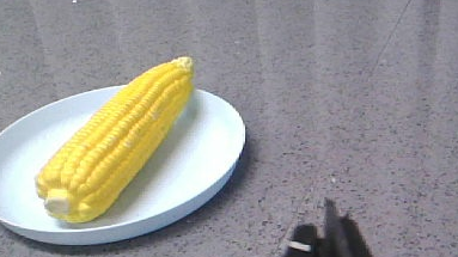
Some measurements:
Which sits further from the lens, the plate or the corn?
The plate.
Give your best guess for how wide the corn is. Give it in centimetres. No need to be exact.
5 centimeters.
